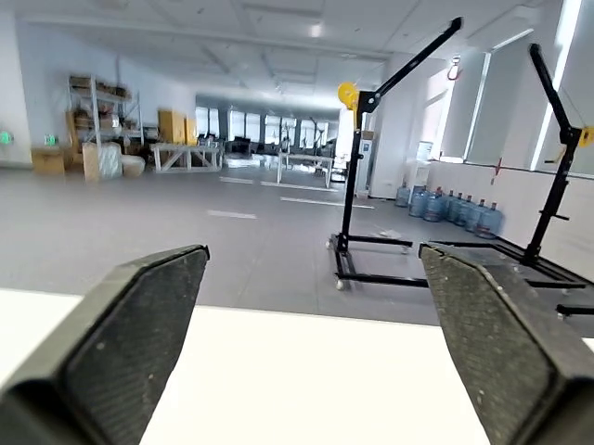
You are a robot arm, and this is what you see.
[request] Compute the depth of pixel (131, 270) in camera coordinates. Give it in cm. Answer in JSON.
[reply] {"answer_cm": 6.6}
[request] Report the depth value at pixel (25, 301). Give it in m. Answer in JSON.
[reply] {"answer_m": 0.369}
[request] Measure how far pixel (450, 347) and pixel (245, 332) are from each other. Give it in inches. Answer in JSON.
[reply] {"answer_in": 12.4}
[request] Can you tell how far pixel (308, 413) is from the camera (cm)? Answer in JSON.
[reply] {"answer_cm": 26.0}
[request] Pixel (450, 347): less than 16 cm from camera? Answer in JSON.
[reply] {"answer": true}
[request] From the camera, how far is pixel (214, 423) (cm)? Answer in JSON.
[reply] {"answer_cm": 24.3}
